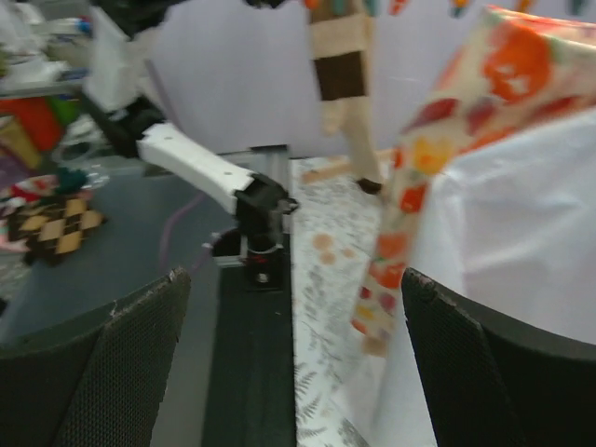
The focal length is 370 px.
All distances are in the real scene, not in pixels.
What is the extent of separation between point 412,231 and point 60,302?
626 mm

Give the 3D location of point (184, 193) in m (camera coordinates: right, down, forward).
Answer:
(-0.251, -0.076, 0.808)

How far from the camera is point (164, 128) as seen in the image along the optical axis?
1.990ft

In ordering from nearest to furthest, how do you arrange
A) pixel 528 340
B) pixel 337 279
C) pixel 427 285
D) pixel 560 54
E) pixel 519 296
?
pixel 528 340, pixel 427 285, pixel 560 54, pixel 519 296, pixel 337 279

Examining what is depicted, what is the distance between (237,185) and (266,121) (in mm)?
324

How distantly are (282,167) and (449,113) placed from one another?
0.625m

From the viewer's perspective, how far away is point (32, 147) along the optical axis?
2.360m

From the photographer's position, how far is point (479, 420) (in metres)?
0.085

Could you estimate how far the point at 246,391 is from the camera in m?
0.503

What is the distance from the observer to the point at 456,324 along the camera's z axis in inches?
3.78

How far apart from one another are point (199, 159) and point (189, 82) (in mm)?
280

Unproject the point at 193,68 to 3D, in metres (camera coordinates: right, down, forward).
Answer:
(-0.217, -0.329, 0.752)

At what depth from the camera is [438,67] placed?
761mm

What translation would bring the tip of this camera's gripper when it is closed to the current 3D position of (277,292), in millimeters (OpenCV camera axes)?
(-32, 89, 458)

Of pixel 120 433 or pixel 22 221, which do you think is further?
pixel 22 221

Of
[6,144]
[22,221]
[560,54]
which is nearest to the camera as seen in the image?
[560,54]

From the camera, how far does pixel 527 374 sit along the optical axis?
6.6 cm

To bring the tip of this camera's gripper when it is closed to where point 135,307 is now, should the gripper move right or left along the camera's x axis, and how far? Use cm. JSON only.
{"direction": "left", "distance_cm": 4.4}

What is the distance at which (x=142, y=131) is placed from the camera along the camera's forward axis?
59.0 cm

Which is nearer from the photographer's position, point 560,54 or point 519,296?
point 560,54

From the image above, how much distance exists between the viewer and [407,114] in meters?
0.835

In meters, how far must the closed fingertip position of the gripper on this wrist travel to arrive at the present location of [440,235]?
0.136

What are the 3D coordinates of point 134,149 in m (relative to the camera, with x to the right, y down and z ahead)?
(-0.271, -0.129, 0.602)

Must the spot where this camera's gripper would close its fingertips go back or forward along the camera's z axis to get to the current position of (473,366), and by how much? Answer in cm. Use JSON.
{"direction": "back", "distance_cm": 6.2}

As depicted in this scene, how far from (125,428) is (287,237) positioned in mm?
598

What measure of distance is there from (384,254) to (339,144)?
596 mm

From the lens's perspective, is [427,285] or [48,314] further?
[48,314]
